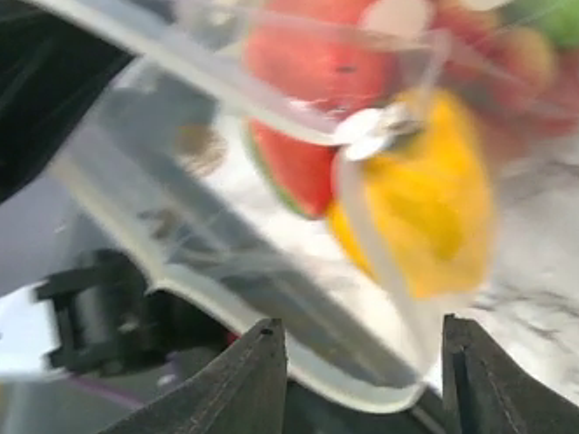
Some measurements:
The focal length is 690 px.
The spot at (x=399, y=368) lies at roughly 46 cm from the camera.
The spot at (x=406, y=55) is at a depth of 27 cm.
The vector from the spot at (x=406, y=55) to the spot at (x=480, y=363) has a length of 18 cm.
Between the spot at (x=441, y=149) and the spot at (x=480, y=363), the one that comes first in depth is the spot at (x=480, y=363).
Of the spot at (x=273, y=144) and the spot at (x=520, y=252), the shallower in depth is the spot at (x=273, y=144).
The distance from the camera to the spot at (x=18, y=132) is 23 cm.
